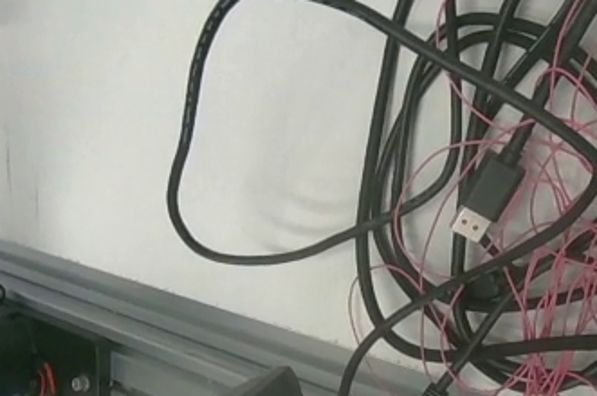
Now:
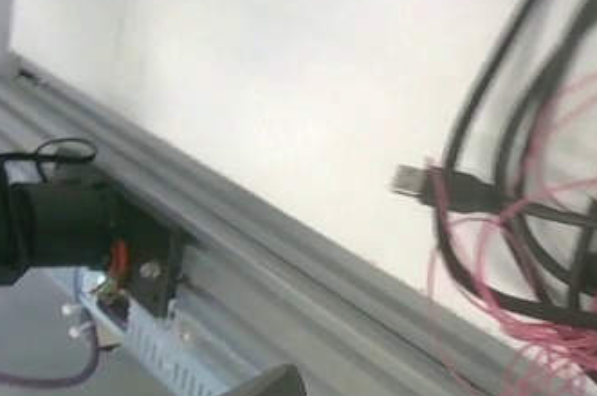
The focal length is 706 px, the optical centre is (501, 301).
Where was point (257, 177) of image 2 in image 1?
[166, 275]
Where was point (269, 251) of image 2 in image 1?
[191, 340]
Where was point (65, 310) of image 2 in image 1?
out of view
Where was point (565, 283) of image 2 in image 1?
[449, 304]
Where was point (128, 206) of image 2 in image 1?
[48, 329]
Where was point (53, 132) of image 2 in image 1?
out of view
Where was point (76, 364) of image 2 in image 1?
out of view
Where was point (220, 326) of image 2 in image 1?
out of view
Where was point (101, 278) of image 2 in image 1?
out of view
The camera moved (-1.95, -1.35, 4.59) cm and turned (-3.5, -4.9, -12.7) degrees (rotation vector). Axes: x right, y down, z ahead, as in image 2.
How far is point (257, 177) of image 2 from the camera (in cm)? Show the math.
Same point in image 1: (166, 275)
Lens distortion: small
Without the rotation = (166, 275) rotated by (3.5, 4.9, 12.7) degrees = (253, 169)
Shift in y = 169 - 177 = -8 px, too small to triangulate
Depth by eye ≈ 43.6 cm
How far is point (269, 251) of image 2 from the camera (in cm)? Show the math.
Same point in image 1: (191, 340)
Lens distortion: small
Without the rotation = (191, 340) rotated by (3.5, 4.9, 12.7) degrees = (264, 236)
Shift in y = 236 - 251 = -15 px
Pixels from centre = 236 - 301 = -65 px
Depth = (focal length · move down - pixels from centre · move ahead) / shift = (706 · (-1.35) - (-65) · 4.59) / (-15) = (-953.1 - (-298.35)) / (-15) = -654.75 / (-15) = 43.6 cm
